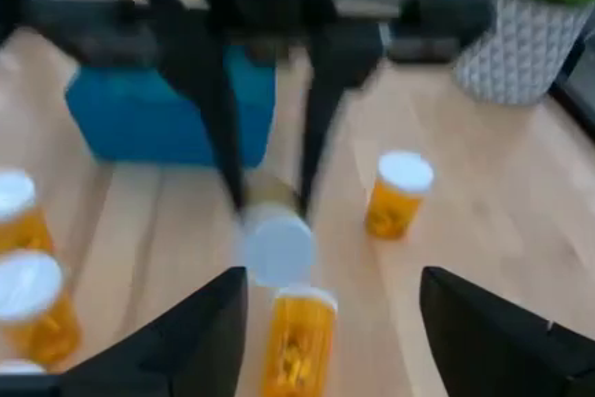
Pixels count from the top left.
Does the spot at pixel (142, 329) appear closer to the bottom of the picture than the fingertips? yes
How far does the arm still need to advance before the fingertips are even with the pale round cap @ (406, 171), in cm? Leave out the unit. 24.4
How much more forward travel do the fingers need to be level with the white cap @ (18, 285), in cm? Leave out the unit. 12.2
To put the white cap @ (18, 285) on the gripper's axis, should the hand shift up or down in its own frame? down
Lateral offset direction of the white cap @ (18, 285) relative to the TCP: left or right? left
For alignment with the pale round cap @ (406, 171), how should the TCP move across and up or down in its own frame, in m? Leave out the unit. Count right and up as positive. (0.080, -0.041)
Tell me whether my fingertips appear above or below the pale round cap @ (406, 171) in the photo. below
